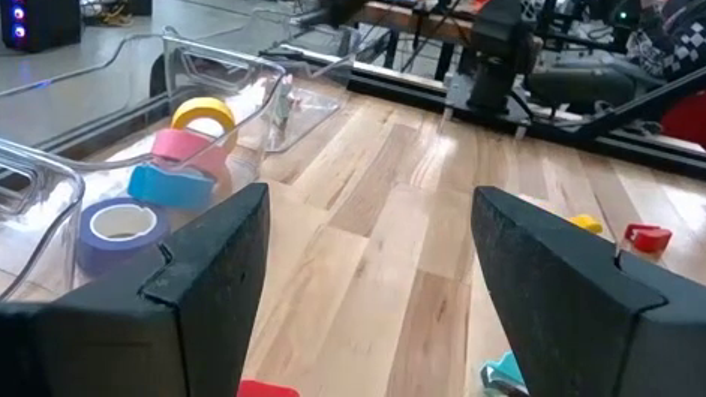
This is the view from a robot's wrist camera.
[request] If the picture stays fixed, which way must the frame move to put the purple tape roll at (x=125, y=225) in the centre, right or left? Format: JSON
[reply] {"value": "left"}
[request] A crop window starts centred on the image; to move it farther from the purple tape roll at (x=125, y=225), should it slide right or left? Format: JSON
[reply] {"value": "right"}
